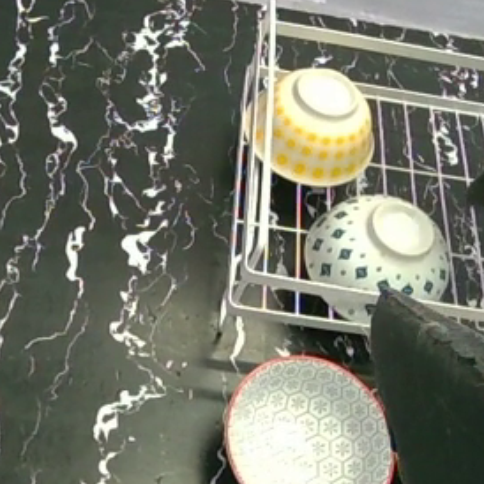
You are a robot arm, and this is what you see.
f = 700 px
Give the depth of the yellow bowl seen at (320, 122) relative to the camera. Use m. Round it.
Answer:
Approximately 0.58m.
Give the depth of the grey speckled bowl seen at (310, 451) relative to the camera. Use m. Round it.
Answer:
Approximately 0.49m.
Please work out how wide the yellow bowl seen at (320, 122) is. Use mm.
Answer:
It measures about 86mm.
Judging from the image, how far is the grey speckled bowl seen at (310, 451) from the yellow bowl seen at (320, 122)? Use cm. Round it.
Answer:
Close to 26cm.
